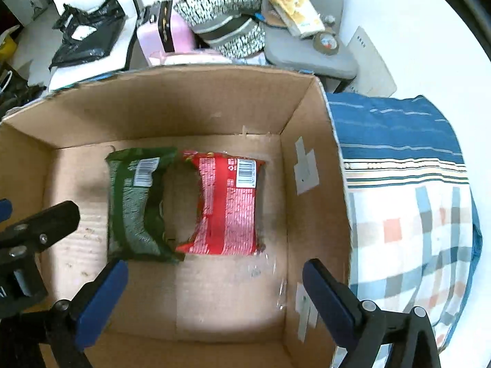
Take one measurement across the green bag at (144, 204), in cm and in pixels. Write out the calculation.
Actual span ~ 11.5 cm
Endpoints: (143, 147), (146, 261)
Span in pixels = sqrt((146 - 143)**2 + (261 - 147)**2) = 114 px
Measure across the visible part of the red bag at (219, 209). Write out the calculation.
Actual span ~ 9.3 cm
Endpoints: (216, 255), (223, 154)
Span in pixels = sqrt((223 - 216)**2 + (255 - 154)**2) = 101 px
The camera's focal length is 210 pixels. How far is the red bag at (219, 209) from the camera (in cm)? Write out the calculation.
Distance = focal length * actual span / span in pixels = 210 * 9.3 / 101 = 19.3 cm
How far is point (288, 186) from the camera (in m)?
0.215
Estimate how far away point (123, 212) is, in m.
0.177
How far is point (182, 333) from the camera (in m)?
0.202
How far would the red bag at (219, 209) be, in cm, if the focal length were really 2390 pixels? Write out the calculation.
Distance = focal length * actual span / span in pixels = 2390 * 9.3 / 101 = 220.1 cm
